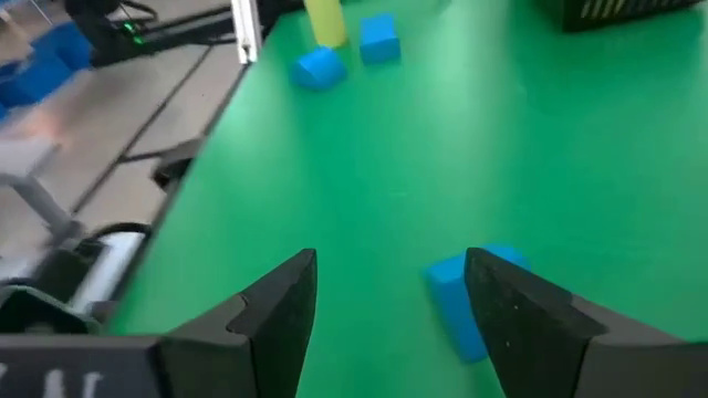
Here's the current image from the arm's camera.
Quick check: how far is the blue cube at pixel (379, 48) from the blue bar block at pixel (318, 70)?
A: 54 mm
B: 12 mm
C: 25 mm

A: 54 mm

Confirm or deny: the blue bar block at pixel (318, 70) is wider than 80 mm.
A: Yes
B: No

B: No

